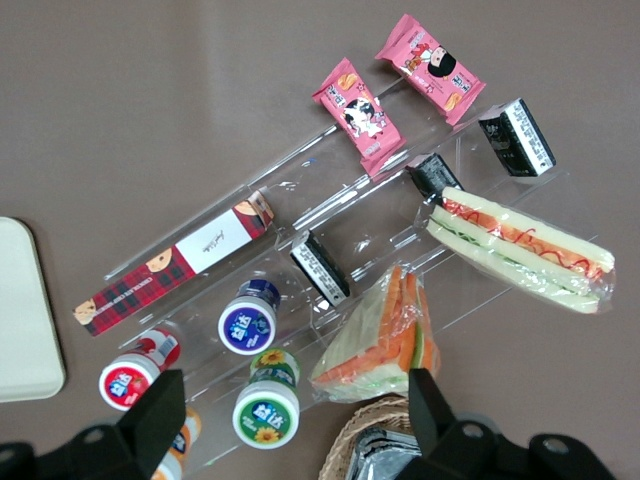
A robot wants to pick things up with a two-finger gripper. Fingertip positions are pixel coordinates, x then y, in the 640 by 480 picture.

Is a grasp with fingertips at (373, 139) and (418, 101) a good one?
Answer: No

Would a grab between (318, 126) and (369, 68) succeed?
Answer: Yes

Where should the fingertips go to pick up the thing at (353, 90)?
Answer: [[336, 138], [381, 101]]

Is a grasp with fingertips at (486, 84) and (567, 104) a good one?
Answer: No

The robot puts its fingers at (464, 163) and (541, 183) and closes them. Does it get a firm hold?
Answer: No

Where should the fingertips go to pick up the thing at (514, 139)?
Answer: [[486, 161], [540, 121]]

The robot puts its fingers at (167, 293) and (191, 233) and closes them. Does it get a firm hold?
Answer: No

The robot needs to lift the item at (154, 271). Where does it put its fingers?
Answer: [[162, 242], [194, 285]]

